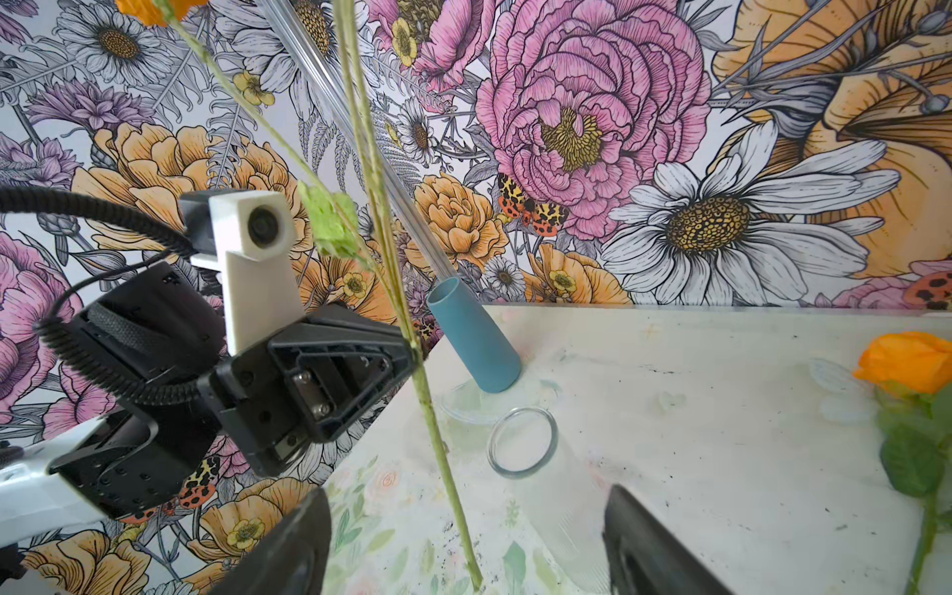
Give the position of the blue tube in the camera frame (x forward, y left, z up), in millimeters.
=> (600, -37, -74)
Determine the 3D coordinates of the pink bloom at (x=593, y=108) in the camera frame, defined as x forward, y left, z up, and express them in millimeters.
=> (468, -178, 266)
